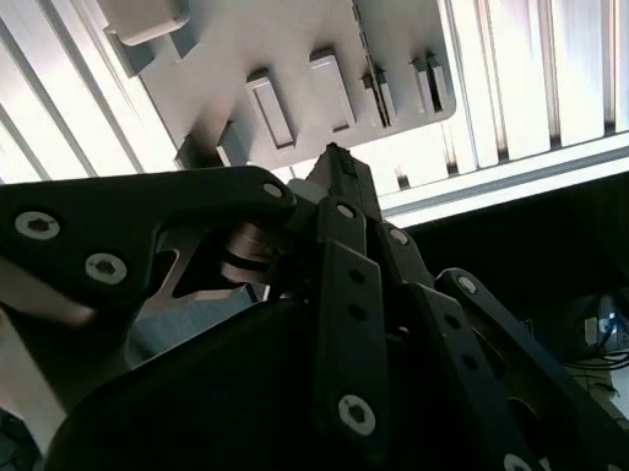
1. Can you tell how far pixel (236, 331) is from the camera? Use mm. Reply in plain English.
The range from the camera to pixel (236, 331) is 81 mm.
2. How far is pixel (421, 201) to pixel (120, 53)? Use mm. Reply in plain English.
Measured in 3D, the distance from pixel (421, 201) to pixel (120, 53) is 252 mm.
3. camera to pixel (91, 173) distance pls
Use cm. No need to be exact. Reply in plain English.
Measured from the camera, pixel (91, 173) is 39 cm away.
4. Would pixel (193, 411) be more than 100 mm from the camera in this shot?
no
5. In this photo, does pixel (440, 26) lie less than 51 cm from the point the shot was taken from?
yes
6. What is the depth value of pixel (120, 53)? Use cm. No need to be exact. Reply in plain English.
Looking through the camera, pixel (120, 53) is about 29 cm away.
